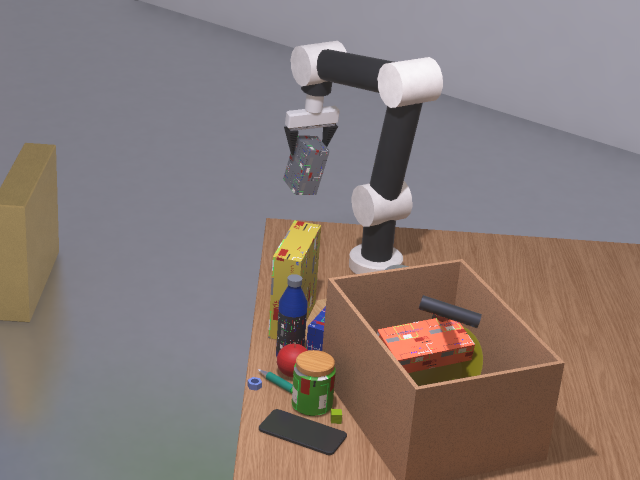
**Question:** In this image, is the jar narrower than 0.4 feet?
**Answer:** yes

